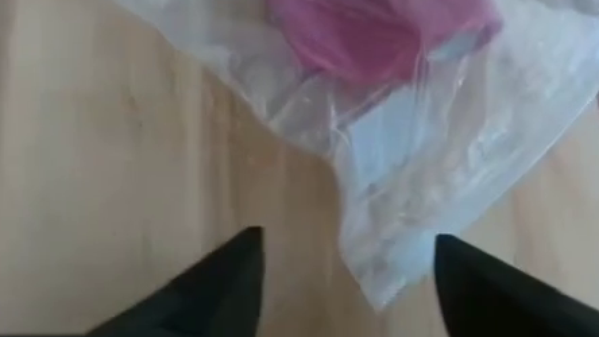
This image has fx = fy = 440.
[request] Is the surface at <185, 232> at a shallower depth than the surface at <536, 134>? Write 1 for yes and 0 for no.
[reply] 1
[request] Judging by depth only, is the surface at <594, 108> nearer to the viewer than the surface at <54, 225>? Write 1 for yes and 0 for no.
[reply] 0
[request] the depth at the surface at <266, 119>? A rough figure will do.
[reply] 0.13 m.
